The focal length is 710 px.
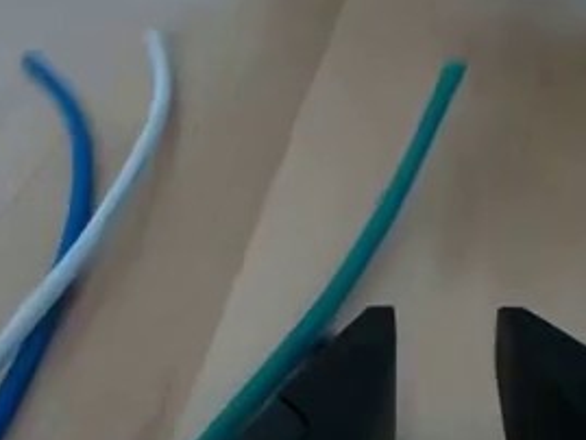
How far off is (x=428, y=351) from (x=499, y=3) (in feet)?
0.380

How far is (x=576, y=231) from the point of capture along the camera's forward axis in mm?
145

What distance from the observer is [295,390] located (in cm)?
7.7

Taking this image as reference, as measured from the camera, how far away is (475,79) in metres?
0.182

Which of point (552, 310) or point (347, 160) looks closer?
point (552, 310)

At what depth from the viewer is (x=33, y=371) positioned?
0.154 m

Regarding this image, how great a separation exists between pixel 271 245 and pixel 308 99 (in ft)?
0.161

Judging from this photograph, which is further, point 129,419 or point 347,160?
point 347,160

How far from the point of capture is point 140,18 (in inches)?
9.14

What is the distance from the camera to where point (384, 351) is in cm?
8.8

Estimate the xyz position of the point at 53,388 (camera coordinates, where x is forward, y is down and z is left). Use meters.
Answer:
(0.150, 0.034, 0.048)

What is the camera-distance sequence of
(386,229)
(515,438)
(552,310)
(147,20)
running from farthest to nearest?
1. (147,20)
2. (386,229)
3. (552,310)
4. (515,438)

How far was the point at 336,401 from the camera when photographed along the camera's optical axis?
74 millimetres

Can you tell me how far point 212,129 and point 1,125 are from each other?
0.210ft

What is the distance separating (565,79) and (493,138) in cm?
2.8

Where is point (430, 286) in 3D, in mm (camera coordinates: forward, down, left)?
(145, 14, -29)

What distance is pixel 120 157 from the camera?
0.191m

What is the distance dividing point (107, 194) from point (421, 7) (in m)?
0.105

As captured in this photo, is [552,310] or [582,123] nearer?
[552,310]

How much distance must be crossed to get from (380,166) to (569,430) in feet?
0.339

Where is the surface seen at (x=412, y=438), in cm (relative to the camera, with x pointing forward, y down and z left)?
(12.6, 4.0, -2.2)

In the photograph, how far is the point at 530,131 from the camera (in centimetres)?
16.6

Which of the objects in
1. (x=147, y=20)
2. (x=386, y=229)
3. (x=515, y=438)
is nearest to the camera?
(x=515, y=438)
